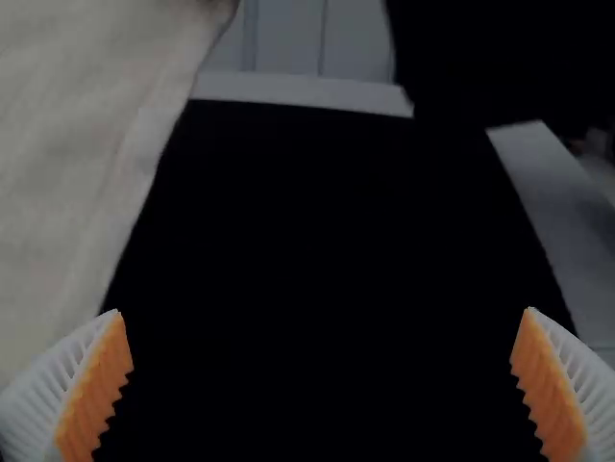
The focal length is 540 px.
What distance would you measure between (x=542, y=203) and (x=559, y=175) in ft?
0.44

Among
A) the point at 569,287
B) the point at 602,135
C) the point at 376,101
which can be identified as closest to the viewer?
the point at 569,287

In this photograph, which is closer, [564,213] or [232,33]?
[564,213]

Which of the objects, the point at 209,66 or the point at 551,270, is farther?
the point at 209,66

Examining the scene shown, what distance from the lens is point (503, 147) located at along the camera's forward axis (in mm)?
818

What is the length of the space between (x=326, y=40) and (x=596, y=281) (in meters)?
3.24

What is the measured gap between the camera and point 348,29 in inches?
131.20

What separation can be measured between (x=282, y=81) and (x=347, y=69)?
2624 mm

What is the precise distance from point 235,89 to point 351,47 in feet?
8.73

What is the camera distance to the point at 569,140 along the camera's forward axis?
306.6 cm

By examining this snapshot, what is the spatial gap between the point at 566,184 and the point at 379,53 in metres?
2.92

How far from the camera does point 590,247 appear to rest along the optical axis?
0.56 metres

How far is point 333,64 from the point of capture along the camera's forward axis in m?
3.50

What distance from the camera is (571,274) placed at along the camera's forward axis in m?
0.51

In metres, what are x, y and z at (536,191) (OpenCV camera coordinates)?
(0.311, -0.070, 0.683)

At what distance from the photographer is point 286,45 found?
3.48 meters

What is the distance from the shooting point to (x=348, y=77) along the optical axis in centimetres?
353.1

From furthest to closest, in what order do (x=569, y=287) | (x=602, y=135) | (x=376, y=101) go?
(x=602, y=135) → (x=376, y=101) → (x=569, y=287)

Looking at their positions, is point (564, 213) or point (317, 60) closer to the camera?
point (564, 213)

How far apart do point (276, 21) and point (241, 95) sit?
274.6 cm

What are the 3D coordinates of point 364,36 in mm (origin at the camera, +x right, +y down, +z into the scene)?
(338, -1379, 3339)

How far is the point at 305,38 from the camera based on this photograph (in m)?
3.43

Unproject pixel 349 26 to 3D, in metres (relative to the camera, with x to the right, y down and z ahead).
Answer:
(0.234, -1.442, 3.318)
